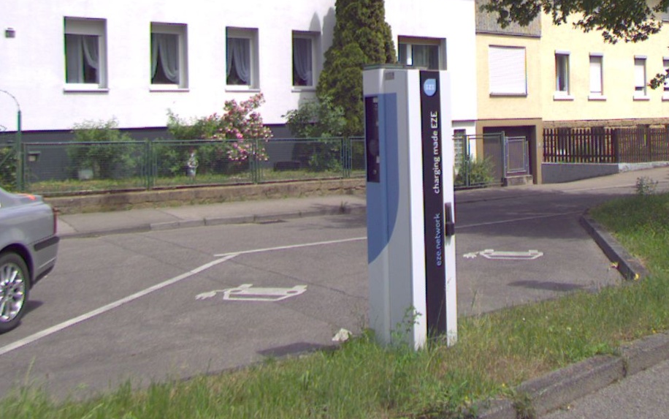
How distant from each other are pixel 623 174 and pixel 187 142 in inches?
543

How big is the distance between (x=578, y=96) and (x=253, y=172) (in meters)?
14.9

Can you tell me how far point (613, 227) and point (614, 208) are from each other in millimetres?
2114

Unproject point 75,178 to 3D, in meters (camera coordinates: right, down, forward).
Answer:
(-5.59, -0.67, 16.10)

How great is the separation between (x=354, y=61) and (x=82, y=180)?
7106 millimetres

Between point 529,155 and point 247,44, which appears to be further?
point 529,155

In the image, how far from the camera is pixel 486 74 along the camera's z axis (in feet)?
74.9

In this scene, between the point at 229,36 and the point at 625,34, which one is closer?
the point at 625,34

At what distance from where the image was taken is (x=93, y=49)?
17.4m

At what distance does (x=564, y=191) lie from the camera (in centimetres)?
1793

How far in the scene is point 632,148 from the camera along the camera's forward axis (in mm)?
23310

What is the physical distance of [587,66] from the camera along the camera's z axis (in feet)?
85.8

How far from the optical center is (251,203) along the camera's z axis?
50.2 ft

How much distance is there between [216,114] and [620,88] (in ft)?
54.9

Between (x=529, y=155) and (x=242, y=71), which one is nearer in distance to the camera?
(x=242, y=71)

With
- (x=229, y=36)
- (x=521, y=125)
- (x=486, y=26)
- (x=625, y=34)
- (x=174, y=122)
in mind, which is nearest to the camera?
(x=625, y=34)

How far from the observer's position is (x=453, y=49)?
21814 millimetres

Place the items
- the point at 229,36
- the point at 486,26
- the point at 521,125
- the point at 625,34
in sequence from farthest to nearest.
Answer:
1. the point at 521,125
2. the point at 486,26
3. the point at 229,36
4. the point at 625,34

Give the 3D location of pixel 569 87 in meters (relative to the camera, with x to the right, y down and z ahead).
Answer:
(8.62, -4.25, 25.85)

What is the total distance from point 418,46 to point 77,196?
11.6 m

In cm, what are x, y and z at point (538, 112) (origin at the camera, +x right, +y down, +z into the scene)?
(698, -316, 2424)

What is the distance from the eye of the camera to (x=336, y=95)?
18466 mm

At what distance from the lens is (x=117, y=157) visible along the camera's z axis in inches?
631
